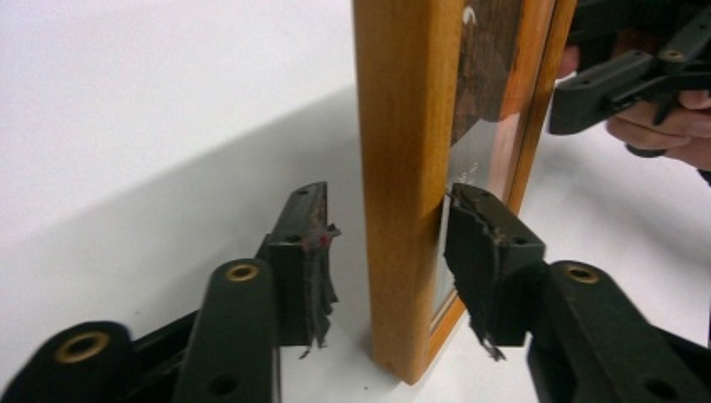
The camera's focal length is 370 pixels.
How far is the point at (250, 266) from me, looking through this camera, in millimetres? 72 millimeters
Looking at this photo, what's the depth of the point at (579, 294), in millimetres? 63 millimeters
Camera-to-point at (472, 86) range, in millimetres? 94 millimeters
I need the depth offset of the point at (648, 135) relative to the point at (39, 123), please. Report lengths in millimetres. 33 millimeters
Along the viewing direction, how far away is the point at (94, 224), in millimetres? 163 millimeters
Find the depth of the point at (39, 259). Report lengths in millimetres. 149 millimeters
